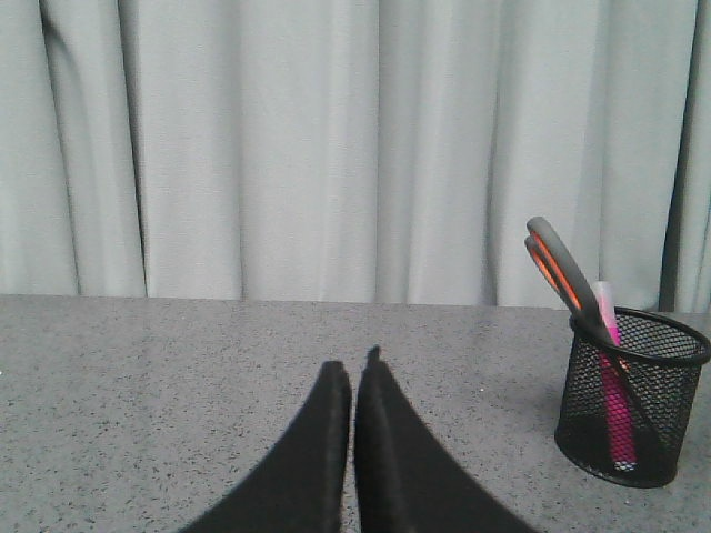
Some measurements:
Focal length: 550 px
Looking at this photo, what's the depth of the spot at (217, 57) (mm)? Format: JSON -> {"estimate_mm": 563}
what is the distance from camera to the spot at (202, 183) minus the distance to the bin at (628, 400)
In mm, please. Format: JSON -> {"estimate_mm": 242}
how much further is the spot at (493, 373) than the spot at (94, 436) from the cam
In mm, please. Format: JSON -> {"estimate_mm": 124}
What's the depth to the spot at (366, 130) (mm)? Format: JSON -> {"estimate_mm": 592}
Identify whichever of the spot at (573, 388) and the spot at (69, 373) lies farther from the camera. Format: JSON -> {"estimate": "spot at (69, 373)"}
